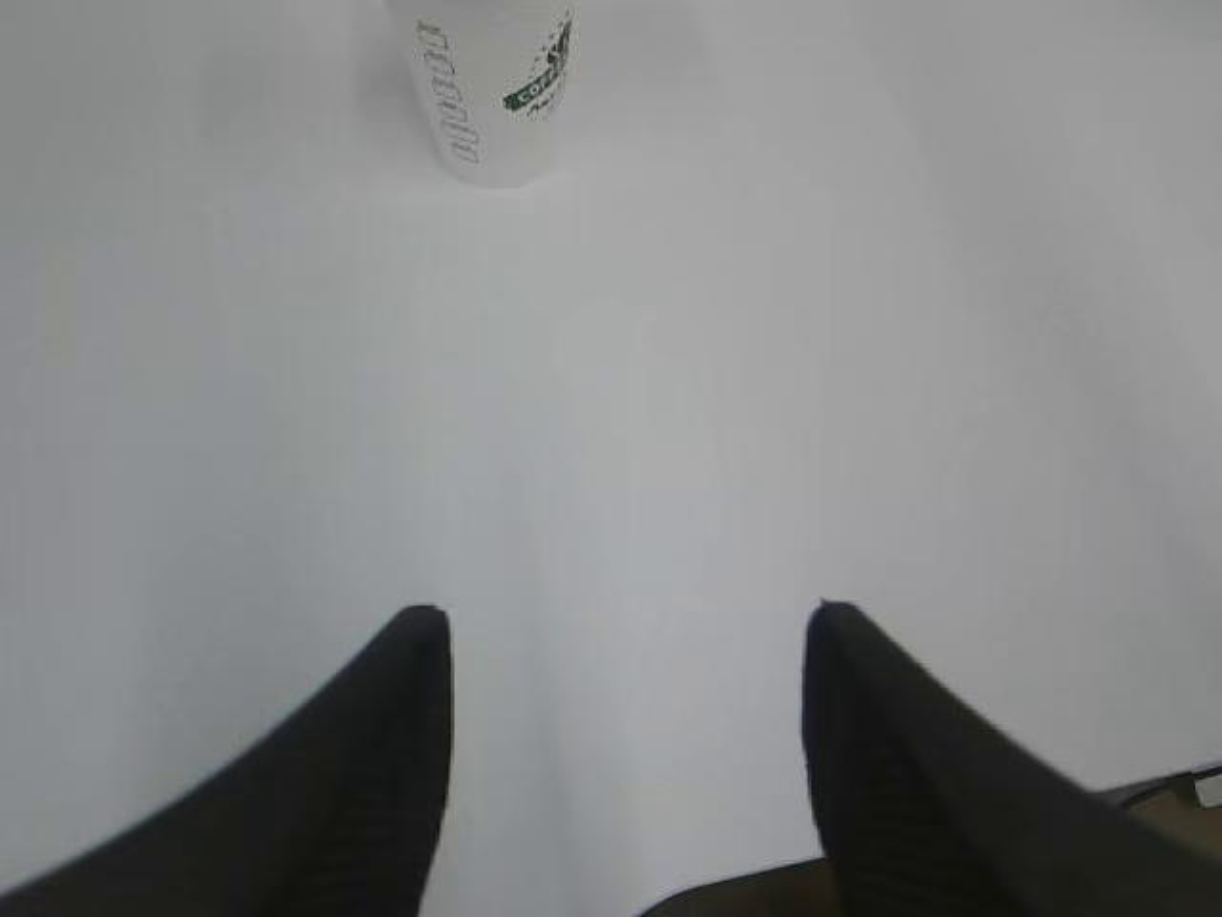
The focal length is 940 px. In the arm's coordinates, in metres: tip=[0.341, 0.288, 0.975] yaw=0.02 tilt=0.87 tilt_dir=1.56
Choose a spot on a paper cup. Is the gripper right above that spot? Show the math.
Paper cup: pixel (493, 96)
Spot straight below the gripper: (596, 848)
Offset right in the image ≈ -0.047 m
Offset up in the image ≈ 0.270 m
Image right, in the arm's axes = (cos(yaw), sin(yaw)) = (cos(0.02), sin(0.02)) = (1.000, 0.020)
Image up, in the arm's axes = (-sin(yaw), cos(yaw)) = (-0.020, 1.000)
Move = offset right × image right + offset up × image up = -0.047 × (1.000, 0.020) + 0.270 × (-0.020, 1.000) = (-0.052, 0.269) m
New position = tip + move = (0.341, 0.288) + (-0.052, 0.269) = (0.289, 0.557) m
Distance to move = √((-0.052)² + 0.269²) = 0.274 m
Lined up (within 0.02 m)? 0.274 ≥ 0.02, so no
